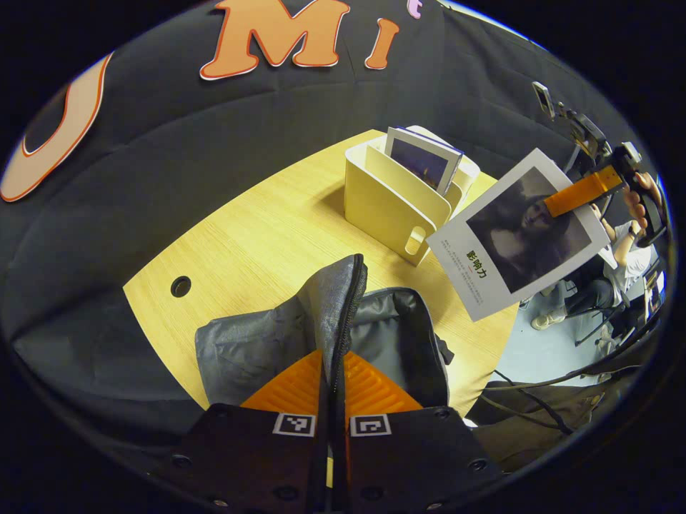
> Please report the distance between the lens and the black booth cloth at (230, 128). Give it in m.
0.398m.
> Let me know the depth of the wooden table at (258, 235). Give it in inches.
20.7in.
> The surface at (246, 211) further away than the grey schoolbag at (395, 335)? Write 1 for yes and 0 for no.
1
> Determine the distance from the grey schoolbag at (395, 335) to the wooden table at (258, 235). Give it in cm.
40.0cm.
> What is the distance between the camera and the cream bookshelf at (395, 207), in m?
0.421m.
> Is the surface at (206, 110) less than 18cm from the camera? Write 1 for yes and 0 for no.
0
